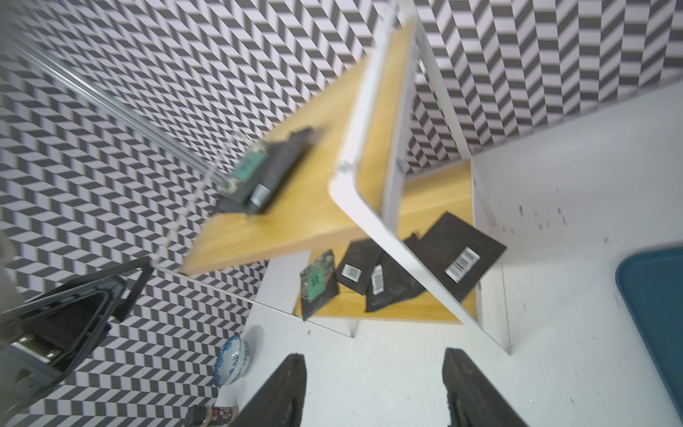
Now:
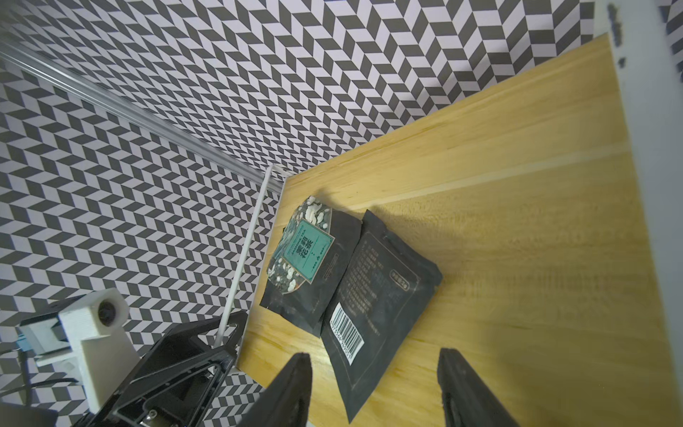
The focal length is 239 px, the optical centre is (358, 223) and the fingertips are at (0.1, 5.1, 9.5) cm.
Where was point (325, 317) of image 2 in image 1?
[249, 195]
